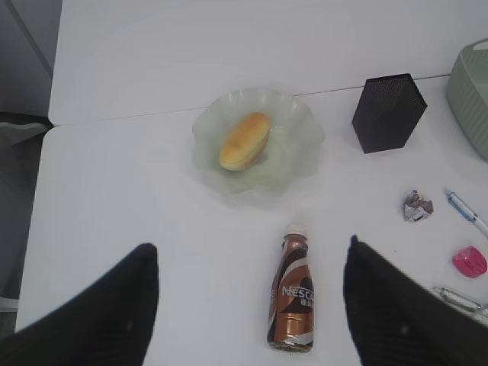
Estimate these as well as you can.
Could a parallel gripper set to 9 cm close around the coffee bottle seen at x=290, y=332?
yes
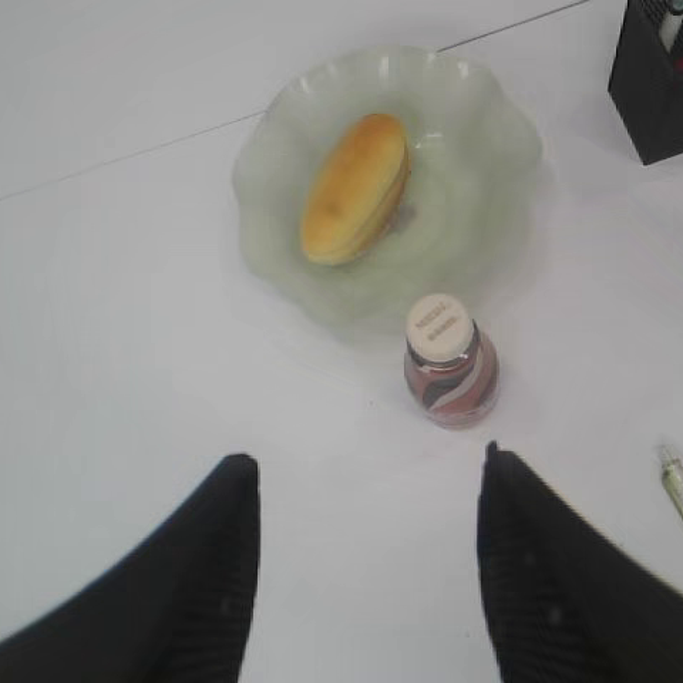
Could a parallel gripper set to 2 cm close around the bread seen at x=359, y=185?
no
